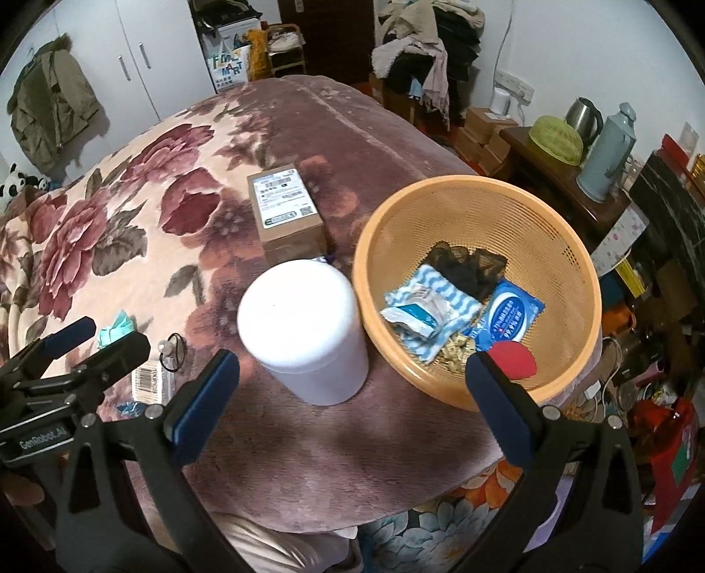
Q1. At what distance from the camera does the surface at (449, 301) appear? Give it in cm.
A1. 30.3 cm

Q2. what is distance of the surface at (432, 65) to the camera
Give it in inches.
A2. 42.1 in

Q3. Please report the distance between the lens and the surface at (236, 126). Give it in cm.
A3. 64.8 cm

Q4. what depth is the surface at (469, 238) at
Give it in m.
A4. 0.356 m

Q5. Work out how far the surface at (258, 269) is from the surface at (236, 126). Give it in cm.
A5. 53.0 cm

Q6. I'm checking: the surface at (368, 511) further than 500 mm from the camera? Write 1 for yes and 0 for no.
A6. 0

